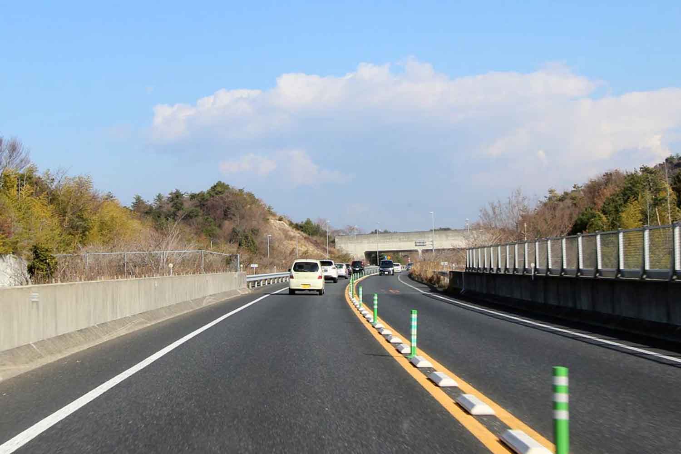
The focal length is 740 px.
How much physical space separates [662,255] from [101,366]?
1133 cm

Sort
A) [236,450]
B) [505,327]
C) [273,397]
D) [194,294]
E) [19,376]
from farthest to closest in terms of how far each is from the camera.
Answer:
[194,294], [505,327], [19,376], [273,397], [236,450]

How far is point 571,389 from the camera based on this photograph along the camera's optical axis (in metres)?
9.23

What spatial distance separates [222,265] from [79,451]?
38.8 meters

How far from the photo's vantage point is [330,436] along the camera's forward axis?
6676 millimetres

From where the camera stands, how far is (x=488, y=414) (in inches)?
295

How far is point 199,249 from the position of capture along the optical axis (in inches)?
1953

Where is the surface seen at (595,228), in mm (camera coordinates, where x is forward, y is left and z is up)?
(75062, -26019, -162)

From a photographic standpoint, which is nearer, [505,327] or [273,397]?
[273,397]

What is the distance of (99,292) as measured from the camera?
48.7 feet

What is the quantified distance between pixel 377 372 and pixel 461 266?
167 ft

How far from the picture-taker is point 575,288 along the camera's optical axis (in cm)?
1986

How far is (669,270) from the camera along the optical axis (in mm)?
14914

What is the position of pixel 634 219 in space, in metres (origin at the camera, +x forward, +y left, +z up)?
(70.25, -28.12, 0.72)

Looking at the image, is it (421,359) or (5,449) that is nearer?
(5,449)

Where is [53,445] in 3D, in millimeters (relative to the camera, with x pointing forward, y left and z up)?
(6406, 2497, -1900)

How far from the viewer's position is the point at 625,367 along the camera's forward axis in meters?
11.0

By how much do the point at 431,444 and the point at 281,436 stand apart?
1.37 metres

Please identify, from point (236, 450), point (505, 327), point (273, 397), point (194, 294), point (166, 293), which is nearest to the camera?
point (236, 450)

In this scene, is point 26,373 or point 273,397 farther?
point 26,373

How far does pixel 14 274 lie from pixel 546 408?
2562cm

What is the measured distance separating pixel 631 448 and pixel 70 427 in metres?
5.15

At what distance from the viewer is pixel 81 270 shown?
30.7 metres
